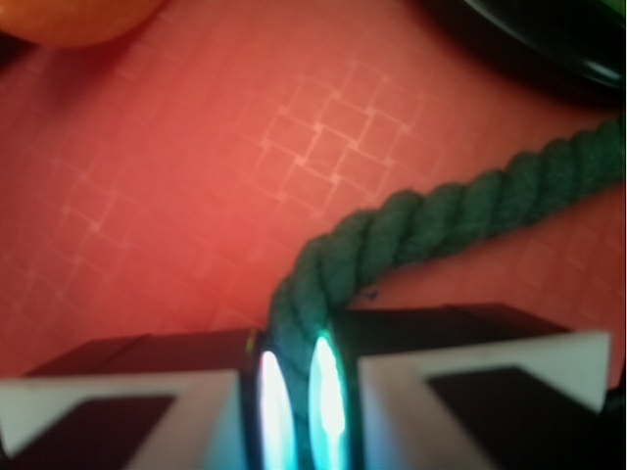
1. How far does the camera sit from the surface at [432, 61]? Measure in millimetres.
65 millimetres
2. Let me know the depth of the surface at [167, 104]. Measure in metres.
0.068 metres
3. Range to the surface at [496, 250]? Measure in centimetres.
6.2 centimetres
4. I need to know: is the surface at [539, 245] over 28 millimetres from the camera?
yes
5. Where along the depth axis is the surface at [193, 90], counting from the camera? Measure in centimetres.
6.8 centimetres
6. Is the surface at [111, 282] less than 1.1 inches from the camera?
no
